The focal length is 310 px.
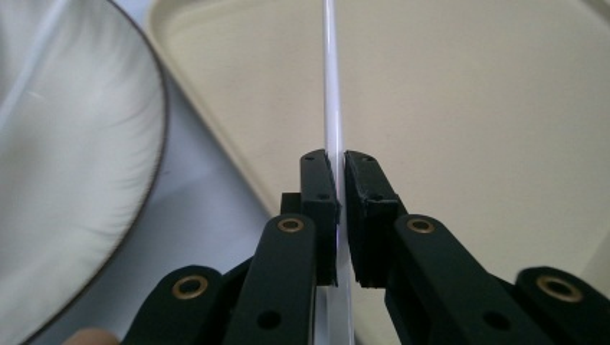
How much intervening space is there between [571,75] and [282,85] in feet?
0.780

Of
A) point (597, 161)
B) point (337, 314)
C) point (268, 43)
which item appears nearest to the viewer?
point (337, 314)

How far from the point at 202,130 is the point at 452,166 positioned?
138mm

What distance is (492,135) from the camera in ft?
0.639

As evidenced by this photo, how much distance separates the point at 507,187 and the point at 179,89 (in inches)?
7.57

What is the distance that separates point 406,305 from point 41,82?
0.581ft

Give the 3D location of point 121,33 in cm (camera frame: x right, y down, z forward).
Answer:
(-8.0, -6.1, 13.6)

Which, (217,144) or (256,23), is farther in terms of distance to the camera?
(256,23)

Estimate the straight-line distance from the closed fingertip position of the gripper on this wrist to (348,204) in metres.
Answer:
0.023

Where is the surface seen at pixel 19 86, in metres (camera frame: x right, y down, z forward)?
(-0.129, -0.039, 0.140)

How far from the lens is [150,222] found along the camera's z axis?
0.432 ft

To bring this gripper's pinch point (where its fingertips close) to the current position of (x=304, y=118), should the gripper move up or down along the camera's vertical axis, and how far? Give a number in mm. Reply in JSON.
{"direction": "up", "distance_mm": 35}

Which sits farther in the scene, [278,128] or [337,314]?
[278,128]

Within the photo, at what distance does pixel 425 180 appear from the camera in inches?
6.66

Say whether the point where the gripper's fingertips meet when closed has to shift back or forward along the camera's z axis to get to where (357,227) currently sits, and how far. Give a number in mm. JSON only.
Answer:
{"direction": "back", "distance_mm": 32}

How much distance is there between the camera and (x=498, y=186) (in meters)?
0.181

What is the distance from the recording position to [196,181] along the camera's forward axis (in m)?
0.143

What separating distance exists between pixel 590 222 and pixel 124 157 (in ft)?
0.853

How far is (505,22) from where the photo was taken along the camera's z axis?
0.253 metres

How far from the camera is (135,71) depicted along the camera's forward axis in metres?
0.134

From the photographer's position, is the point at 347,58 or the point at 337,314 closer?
the point at 337,314

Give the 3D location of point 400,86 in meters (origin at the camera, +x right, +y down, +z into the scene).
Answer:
(0.060, -0.052, 0.192)

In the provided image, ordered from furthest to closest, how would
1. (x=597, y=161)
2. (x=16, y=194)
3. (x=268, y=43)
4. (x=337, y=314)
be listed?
(x=597, y=161)
(x=268, y=43)
(x=16, y=194)
(x=337, y=314)

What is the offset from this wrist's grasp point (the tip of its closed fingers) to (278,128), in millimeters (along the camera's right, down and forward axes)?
(-23, -29, 46)

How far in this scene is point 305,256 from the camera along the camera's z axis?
0.202 ft

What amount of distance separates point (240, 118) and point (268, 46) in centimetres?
5.2

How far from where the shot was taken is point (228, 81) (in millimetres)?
164
